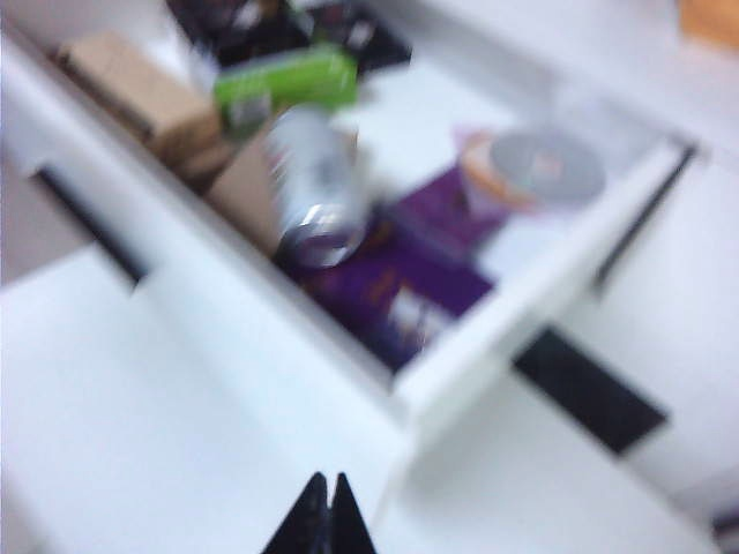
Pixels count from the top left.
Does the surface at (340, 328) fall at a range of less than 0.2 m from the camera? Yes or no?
no

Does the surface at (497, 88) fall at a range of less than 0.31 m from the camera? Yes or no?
no

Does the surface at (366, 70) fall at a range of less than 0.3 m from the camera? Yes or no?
no

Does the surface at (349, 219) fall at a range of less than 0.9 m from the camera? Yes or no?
yes

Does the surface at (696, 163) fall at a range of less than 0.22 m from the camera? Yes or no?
no

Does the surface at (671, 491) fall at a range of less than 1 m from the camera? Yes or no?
yes

